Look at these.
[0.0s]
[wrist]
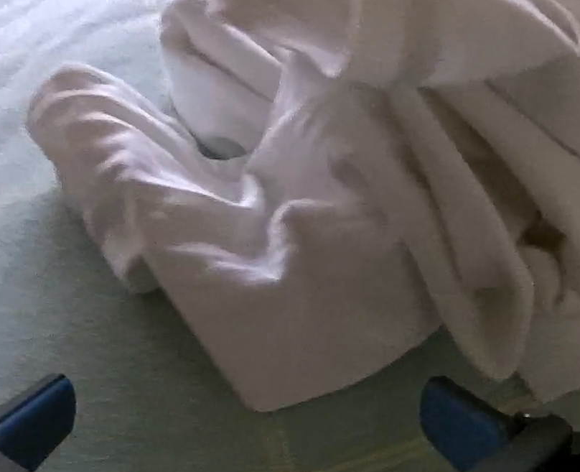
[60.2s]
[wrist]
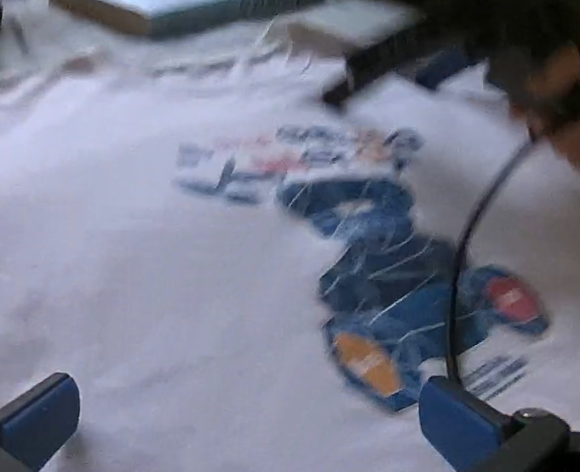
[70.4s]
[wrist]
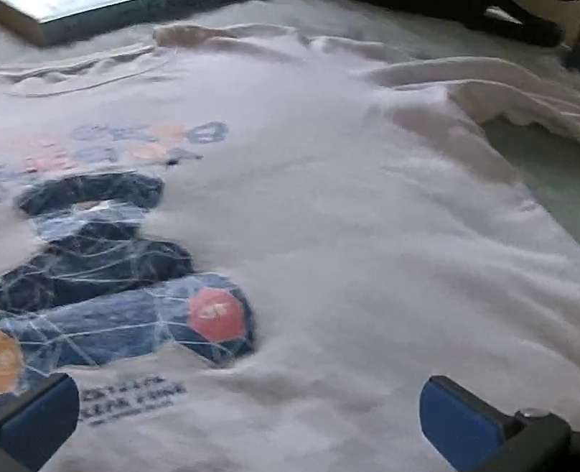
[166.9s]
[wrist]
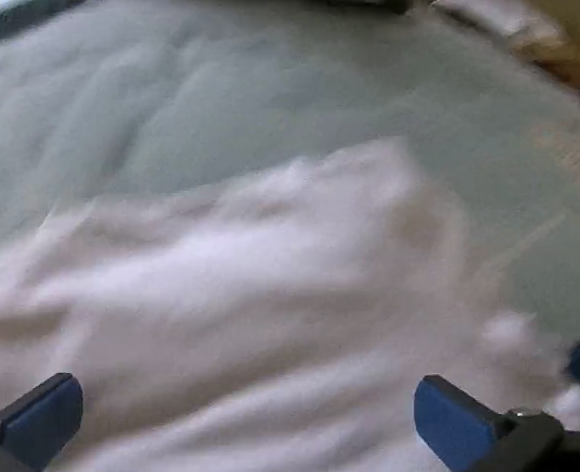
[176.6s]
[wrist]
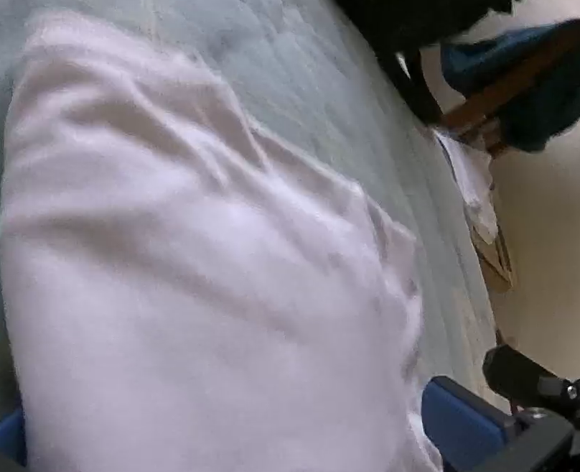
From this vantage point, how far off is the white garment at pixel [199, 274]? Somewhere near 157 mm.
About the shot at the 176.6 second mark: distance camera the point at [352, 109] It's 440 mm away.
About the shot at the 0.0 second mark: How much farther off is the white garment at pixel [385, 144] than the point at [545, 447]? About 64 mm.
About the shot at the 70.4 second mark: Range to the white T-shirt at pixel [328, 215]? Close to 237 mm.
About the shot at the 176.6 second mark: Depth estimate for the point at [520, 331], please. About 1524 mm from the camera.
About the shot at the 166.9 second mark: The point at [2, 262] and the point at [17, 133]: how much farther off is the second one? Estimated 111 mm.
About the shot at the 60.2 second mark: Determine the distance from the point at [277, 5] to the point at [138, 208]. Looks like 378 mm.
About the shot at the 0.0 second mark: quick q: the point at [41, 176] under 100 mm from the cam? No.
